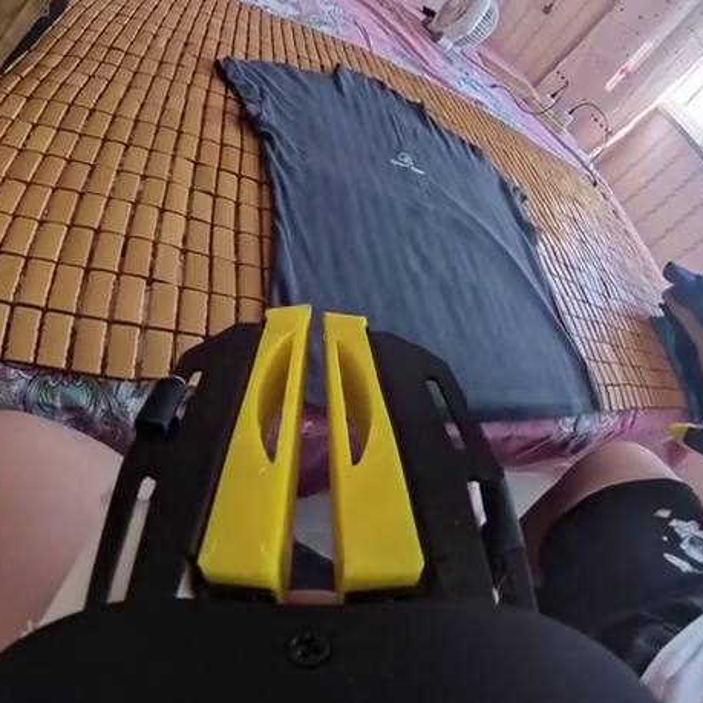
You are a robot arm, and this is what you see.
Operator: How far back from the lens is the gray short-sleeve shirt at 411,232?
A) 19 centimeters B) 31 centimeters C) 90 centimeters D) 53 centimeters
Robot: D) 53 centimeters
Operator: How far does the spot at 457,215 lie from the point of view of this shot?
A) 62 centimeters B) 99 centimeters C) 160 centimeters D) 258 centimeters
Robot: A) 62 centimeters
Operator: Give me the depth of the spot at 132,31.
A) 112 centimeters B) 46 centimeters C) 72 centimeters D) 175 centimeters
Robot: B) 46 centimeters
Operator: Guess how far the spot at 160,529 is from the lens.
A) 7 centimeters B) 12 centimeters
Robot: A) 7 centimeters
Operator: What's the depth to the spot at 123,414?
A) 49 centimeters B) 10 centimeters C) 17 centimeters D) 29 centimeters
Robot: D) 29 centimeters
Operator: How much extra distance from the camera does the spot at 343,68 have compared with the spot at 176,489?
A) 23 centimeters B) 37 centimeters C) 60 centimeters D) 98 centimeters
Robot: C) 60 centimeters
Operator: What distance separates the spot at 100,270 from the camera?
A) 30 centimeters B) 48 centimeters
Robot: A) 30 centimeters
